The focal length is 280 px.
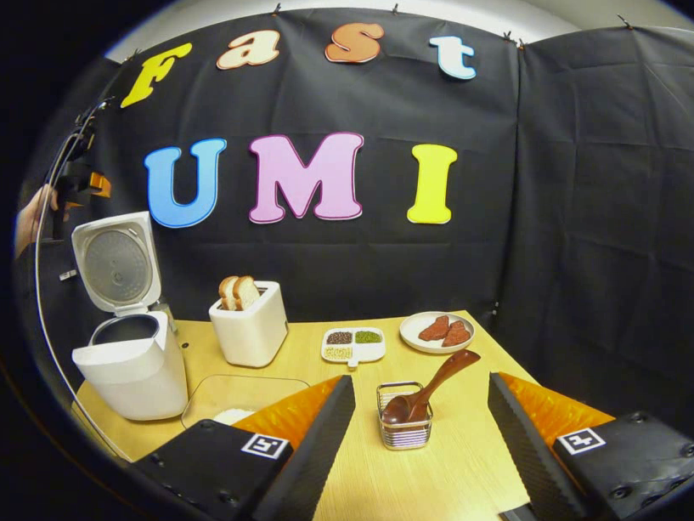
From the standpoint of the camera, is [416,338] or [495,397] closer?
[495,397]

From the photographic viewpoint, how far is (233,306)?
58.4 cm

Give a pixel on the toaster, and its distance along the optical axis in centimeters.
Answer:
(248, 331), 56.2 centimeters

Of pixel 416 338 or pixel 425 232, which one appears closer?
pixel 416 338

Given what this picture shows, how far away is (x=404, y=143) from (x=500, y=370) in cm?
83.7

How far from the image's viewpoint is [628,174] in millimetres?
423

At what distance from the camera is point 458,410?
0.400 meters

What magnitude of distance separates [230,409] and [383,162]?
88.8 centimetres

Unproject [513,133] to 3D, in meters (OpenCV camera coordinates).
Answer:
(0.661, -0.622, 0.869)

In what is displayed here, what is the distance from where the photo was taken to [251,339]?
0.567 metres

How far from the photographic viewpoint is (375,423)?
40.5 centimetres

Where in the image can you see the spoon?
(430,387)

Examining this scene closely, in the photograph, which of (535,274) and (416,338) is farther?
(535,274)

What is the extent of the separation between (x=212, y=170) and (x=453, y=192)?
2.788ft

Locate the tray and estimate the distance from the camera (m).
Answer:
(354, 344), 0.669 m

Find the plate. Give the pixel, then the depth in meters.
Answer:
[413, 333], 0.700 meters

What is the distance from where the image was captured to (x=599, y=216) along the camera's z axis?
21.58 inches

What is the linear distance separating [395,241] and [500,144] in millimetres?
636

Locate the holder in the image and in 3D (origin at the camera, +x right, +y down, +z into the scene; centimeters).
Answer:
[405, 427], at (6.5, 27.4, 31.7)

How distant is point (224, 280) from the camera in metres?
0.606

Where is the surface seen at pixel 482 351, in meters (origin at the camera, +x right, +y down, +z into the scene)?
(0.319, 0.260, 0.574)

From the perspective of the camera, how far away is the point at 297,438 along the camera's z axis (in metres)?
0.081

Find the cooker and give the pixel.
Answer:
(128, 362)
